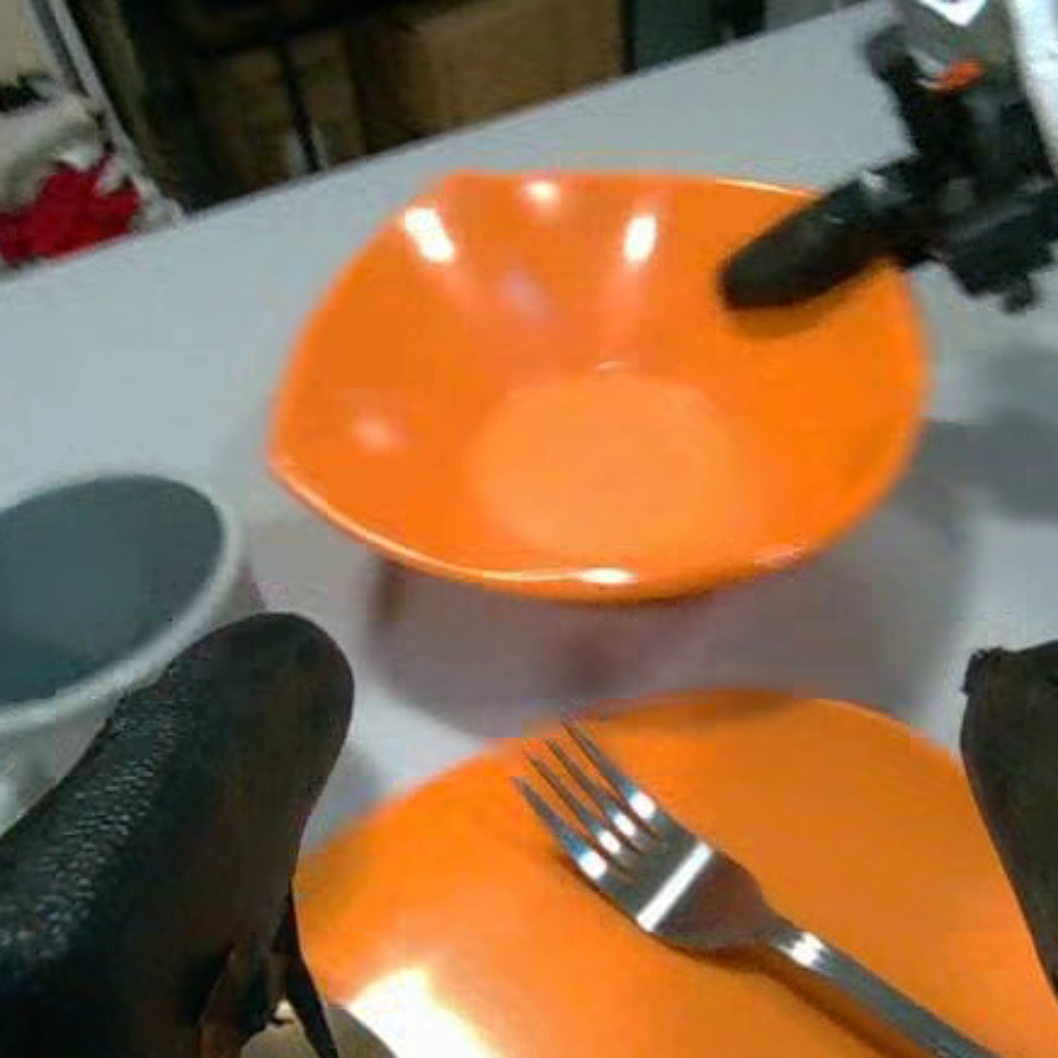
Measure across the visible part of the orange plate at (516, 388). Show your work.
Actual size ≈ 19.9 cm
Edge pixels: (282, 388), (923, 388)
Apparent size = 923 - 282 = 641 px
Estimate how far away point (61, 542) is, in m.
0.268
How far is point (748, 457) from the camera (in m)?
0.346
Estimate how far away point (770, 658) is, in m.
0.303
